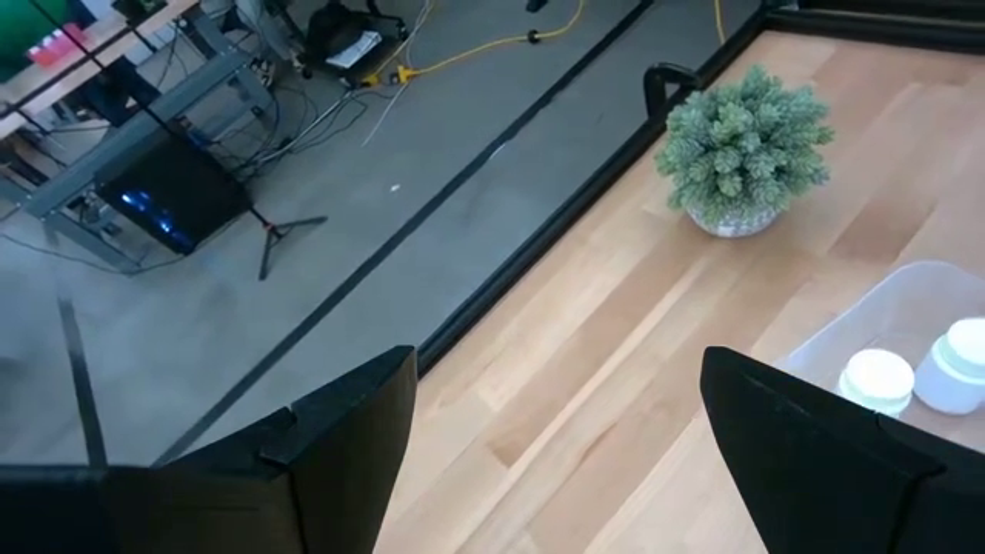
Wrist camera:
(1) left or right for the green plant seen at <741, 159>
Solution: Hmm, right.
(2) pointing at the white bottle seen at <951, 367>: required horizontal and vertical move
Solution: Shift it 11.5 inches to the right and 4.3 inches down.
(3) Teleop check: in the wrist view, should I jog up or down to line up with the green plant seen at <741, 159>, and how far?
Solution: Around 0.3 inches up, I think.
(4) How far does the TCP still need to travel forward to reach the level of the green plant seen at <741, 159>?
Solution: Estimated 13.4 inches.
